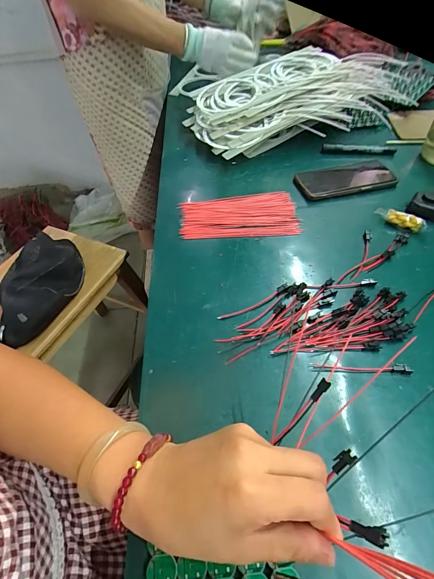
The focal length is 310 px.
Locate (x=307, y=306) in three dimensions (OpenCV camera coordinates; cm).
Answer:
(11.1, 2.0, 38.2)

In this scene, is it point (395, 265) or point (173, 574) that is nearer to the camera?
point (173, 574)

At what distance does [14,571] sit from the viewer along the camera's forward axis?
25.7 centimetres

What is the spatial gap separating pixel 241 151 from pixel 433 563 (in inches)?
22.77

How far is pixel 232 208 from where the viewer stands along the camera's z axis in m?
0.495

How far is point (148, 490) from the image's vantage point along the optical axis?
0.639 ft

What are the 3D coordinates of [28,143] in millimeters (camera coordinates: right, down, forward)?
(-862, -670, 1433)

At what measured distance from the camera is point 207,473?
0.180m

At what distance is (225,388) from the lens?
323mm

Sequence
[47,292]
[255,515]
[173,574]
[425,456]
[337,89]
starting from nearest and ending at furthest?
1. [255,515]
2. [173,574]
3. [425,456]
4. [337,89]
5. [47,292]

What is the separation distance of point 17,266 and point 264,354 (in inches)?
23.05

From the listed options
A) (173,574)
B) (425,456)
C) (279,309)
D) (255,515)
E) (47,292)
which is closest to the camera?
(255,515)

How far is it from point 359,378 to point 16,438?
1.064 feet

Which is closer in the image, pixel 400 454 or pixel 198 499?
pixel 198 499

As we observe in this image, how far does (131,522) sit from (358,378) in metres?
0.247

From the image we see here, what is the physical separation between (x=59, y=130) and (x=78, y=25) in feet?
2.487

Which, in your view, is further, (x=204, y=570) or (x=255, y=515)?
(x=204, y=570)

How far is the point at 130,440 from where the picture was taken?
0.759ft

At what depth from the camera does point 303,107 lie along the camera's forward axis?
0.578m

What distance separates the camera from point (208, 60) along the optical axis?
0.674m

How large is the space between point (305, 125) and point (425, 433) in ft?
1.800

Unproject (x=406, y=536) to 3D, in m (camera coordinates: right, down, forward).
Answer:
(0.148, 0.193, 0.244)

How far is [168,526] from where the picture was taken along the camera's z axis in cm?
17.7
